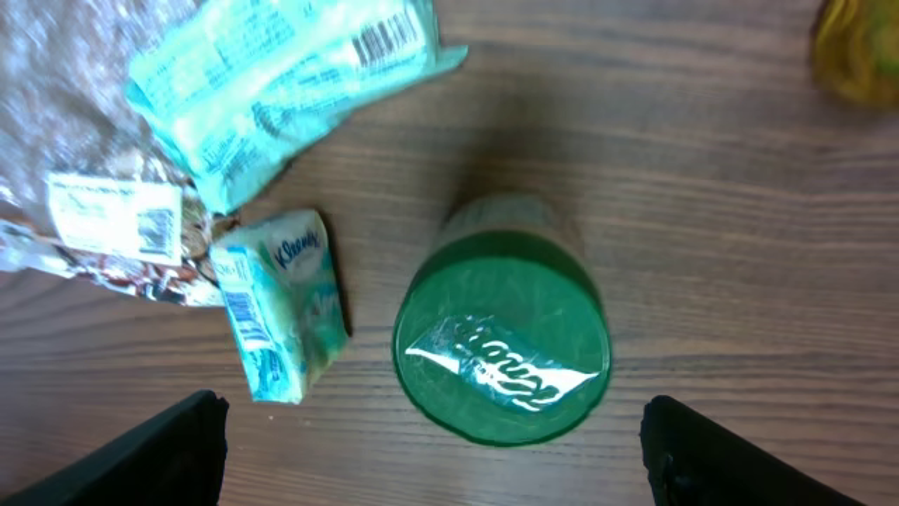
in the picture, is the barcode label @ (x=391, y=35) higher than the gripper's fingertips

Yes.

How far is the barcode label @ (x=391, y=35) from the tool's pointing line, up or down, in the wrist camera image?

Up: 7.4 centimeters.

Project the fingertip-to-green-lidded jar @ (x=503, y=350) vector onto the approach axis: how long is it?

3.2 centimeters.

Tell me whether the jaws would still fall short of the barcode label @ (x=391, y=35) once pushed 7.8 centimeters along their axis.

Yes.

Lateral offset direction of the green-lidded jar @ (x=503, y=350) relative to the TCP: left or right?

Right.

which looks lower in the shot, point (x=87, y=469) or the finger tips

Point (x=87, y=469).

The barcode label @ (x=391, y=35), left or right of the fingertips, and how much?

Left: 2.1 centimeters.

